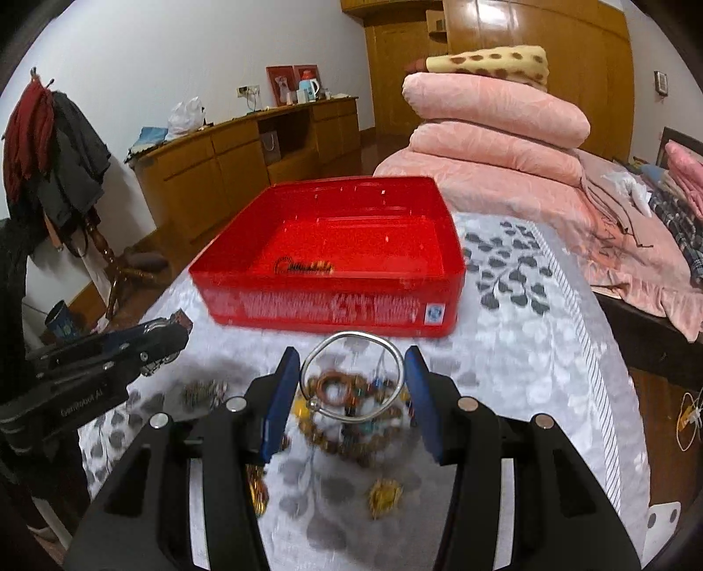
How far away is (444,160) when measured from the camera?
78.6 centimetres

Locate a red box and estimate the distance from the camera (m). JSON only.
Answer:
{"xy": [334, 303], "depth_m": 0.210}

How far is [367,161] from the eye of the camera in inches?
92.08

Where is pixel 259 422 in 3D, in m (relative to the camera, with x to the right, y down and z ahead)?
(-0.026, 0.037, 0.065)

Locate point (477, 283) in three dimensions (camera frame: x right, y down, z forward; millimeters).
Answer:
(133, -5, 268)

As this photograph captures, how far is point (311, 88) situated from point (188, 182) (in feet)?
4.491

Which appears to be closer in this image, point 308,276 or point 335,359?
point 308,276

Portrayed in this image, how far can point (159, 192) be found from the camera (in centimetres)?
119.6

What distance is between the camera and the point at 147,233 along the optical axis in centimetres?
145.9

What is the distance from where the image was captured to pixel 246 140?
4.855 feet

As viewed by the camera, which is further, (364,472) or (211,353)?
(211,353)

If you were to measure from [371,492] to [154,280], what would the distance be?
1612 millimetres

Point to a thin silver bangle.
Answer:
(352,378)

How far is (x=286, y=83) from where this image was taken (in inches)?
78.78

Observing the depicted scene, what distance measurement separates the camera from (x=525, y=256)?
0.964 feet

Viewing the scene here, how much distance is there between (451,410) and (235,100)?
2.454 meters

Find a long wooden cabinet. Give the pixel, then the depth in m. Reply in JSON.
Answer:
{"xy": [229, 163], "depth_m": 1.437}

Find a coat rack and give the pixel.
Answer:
(57, 149)

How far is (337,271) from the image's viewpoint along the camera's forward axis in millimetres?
311

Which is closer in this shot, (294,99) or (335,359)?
(335,359)

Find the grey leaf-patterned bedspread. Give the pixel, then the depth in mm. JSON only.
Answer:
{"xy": [527, 316], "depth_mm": 224}

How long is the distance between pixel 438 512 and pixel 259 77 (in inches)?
107.07
